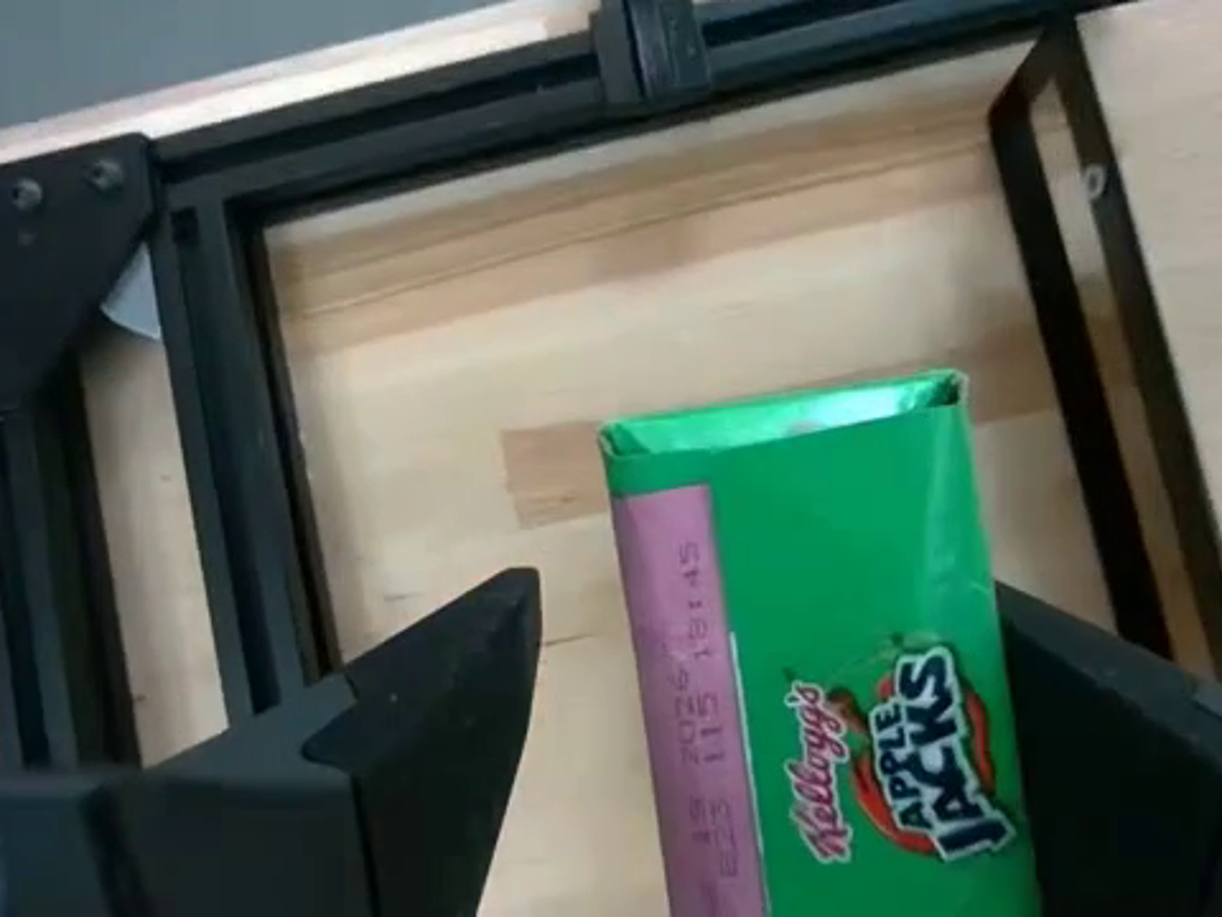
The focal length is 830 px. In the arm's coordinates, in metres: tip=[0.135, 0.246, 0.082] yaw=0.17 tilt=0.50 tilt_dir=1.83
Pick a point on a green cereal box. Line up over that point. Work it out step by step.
Green cereal box: at (836, 663)
Spot straight below the gripper: (750, 608)
Gap right in the picture ≈ 0.008 m
Gap up in the picture ≈ -0.005 m
Picture right, in the arm's axes = (cos(yaw), sin(yaw)) = (cos(0.17), sin(0.17)) = (0.986, 0.169)
Picture up, in the arm's axes = (-sin(yaw), cos(yaw)) = (-0.169, 0.986)
Move = gap right × picture right + gap up × picture up = 0.008 × (0.986, 0.169) + (-0.005) × (-0.169, 0.986) = (0.009, -0.004) m
New position = tip + move = (0.135, 0.246) + (0.009, -0.004) = (0.144, 0.242) m
Length of the move = √(0.009² + (-0.004)²) = 0.010 m
Already lined up (within 0.02 m)? 0.010 < 0.02, so yes
